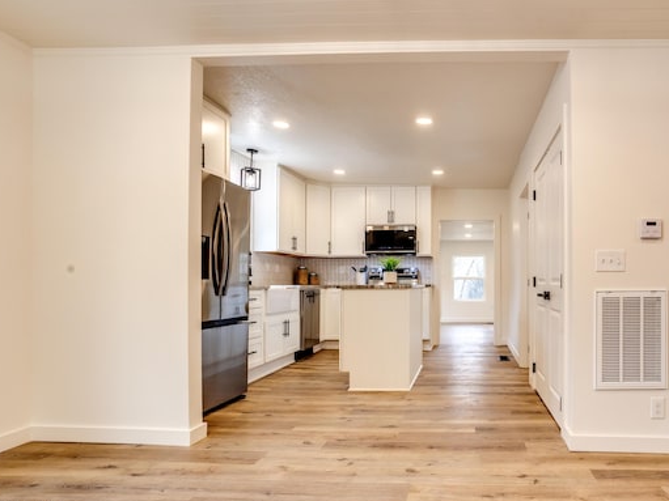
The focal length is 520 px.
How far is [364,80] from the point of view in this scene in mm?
3753

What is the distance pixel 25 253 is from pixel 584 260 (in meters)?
3.35

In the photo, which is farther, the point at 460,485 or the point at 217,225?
the point at 217,225

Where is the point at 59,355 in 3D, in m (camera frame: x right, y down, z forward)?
(-1.68, 0.64, 3.24)

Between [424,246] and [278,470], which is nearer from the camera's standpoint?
[278,470]

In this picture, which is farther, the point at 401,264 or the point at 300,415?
the point at 401,264

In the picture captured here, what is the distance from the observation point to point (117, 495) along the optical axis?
7.83ft

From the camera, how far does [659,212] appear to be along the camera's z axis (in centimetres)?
291

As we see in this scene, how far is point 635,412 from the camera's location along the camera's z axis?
9.44 ft

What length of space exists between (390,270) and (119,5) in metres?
3.43

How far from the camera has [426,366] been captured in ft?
19.6

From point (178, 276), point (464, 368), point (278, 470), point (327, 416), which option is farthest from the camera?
point (464, 368)

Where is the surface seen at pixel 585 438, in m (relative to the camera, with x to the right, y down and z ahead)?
(1.44, 1.08, 2.89)

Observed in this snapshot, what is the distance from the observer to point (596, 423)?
9.53 ft

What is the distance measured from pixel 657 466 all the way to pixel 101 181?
11.7 ft

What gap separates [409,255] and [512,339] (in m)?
1.95

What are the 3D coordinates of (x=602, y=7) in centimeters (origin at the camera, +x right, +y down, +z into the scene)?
(137, -124, 258)

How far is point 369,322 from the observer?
187 inches

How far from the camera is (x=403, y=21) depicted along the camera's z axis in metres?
2.82

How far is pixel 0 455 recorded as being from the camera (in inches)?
116

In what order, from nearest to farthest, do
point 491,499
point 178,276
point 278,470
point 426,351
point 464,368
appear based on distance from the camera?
point 491,499, point 278,470, point 178,276, point 464,368, point 426,351

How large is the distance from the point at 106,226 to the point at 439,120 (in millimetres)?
2929

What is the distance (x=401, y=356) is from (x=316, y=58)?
8.97 ft
